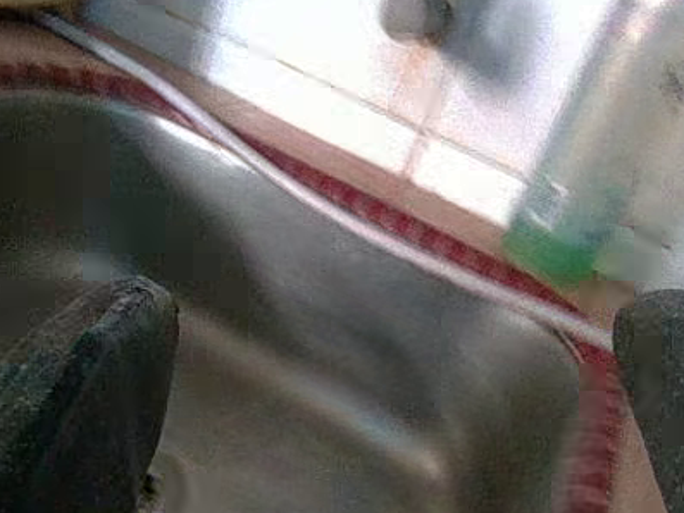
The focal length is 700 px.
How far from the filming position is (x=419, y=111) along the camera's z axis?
0.490m

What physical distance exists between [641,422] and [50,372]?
7.8 centimetres

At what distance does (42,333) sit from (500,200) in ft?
1.425

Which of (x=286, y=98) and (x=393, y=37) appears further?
(x=286, y=98)

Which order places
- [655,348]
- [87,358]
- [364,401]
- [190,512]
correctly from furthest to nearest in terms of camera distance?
[364,401] > [190,512] > [655,348] > [87,358]

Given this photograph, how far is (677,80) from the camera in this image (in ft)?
1.219

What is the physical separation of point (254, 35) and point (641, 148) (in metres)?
0.290

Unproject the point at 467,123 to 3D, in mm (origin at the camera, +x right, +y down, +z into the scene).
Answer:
(86, -92, 479)

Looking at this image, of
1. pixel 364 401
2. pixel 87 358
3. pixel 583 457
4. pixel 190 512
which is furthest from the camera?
pixel 364 401

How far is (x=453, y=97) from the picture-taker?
0.478 m

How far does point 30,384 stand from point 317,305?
0.390 metres

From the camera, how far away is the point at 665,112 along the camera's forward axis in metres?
0.380

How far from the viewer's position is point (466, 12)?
18.07 inches

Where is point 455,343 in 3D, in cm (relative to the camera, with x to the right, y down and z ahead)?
(6.8, 5.2, 41.9)

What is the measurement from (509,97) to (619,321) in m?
0.382

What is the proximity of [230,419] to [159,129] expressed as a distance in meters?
0.201

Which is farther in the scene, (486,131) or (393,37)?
(486,131)

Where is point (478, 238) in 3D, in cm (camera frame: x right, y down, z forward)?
(8.8, -1.2, 45.5)

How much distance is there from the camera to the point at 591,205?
40.3 cm

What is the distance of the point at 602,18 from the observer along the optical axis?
42.9 cm

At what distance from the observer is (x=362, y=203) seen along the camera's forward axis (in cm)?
44.4

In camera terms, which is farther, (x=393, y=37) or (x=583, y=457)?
(x=393, y=37)

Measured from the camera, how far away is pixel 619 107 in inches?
15.01
